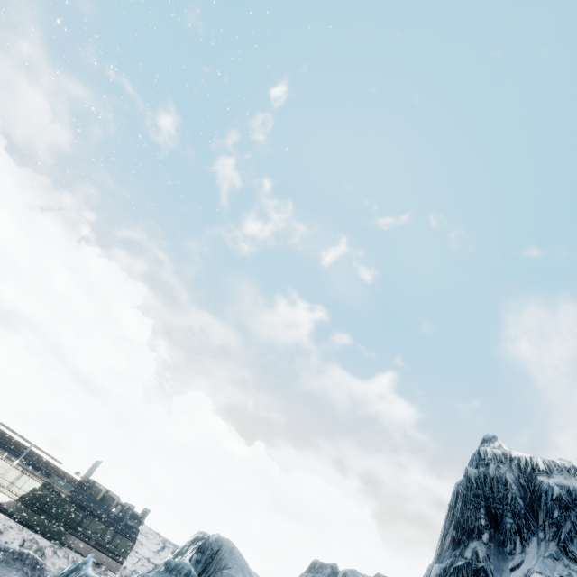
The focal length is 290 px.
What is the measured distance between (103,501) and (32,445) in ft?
30.7

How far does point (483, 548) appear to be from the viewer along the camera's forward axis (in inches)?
604

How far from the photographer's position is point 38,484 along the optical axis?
27047mm

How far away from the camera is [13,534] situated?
22062mm

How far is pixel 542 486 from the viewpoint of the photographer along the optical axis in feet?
56.5

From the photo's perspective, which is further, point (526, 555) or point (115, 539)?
point (115, 539)

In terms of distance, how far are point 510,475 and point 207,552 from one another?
68.3ft

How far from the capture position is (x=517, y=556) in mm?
14547

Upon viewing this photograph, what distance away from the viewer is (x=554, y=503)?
1575cm

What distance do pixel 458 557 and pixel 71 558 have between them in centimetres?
3025

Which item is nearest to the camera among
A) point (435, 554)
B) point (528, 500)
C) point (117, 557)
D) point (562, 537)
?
point (562, 537)

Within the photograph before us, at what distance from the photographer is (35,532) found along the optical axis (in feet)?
84.8

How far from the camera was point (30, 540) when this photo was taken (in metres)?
23.3

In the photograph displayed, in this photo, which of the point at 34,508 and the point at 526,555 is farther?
the point at 34,508

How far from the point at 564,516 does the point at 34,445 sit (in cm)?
4672

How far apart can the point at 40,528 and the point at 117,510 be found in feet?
51.2

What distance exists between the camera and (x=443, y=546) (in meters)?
17.8

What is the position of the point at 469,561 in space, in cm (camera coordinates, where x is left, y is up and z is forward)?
(-935, -1411, 1493)

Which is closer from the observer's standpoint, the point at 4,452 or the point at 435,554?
the point at 435,554

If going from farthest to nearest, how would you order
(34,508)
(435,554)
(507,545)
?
(34,508) → (435,554) → (507,545)

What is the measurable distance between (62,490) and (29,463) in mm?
7422

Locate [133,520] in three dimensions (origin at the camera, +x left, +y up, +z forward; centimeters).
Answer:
(2145, -3221, 4003)

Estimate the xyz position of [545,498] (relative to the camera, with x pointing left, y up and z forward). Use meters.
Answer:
(-14.55, -11.85, 16.31)
